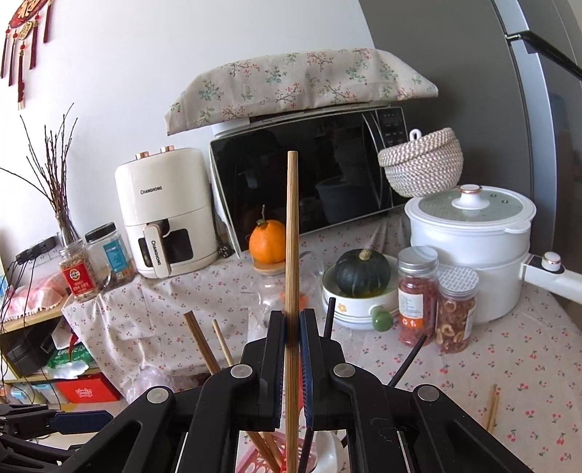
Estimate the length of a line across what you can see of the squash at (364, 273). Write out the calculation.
Real span: about 9.7 cm
Endpoints: (335, 273), (390, 273)
Span in pixels = 390 - 335 = 55 px
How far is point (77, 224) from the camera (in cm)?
71.8
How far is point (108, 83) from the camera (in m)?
0.616
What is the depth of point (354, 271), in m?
0.437
